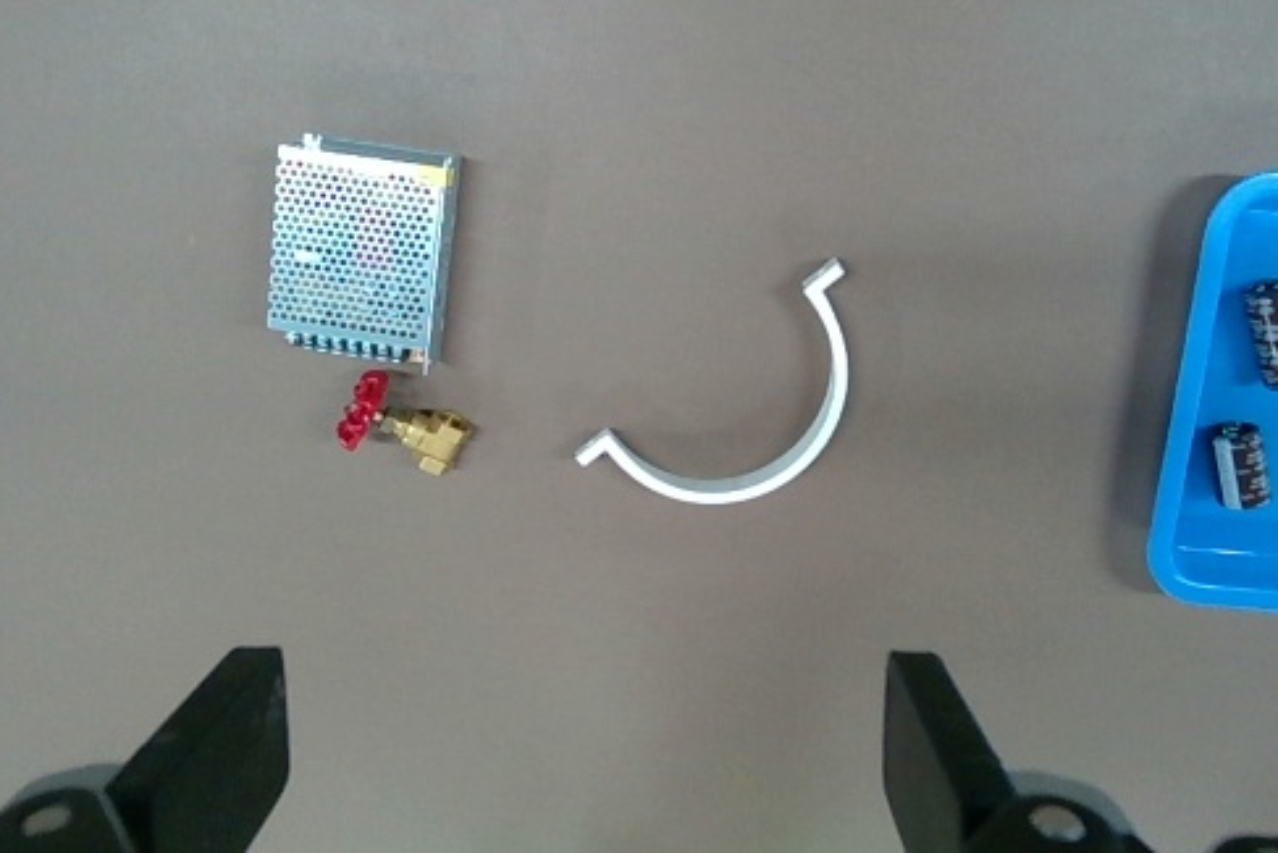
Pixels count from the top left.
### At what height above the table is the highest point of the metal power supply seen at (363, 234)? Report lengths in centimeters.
approx. 3.7 cm

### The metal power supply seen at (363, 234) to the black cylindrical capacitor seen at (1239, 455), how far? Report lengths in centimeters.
approx. 53.4 cm

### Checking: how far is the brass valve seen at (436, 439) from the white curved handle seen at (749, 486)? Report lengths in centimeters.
approx. 19.5 cm

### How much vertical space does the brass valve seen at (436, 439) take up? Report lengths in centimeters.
approx. 2.4 cm

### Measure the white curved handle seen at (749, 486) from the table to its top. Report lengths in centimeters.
approx. 2.2 cm

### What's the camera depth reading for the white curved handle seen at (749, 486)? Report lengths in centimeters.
approx. 63.1 cm

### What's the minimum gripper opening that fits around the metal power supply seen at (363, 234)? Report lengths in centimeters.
approx. 10.4 cm

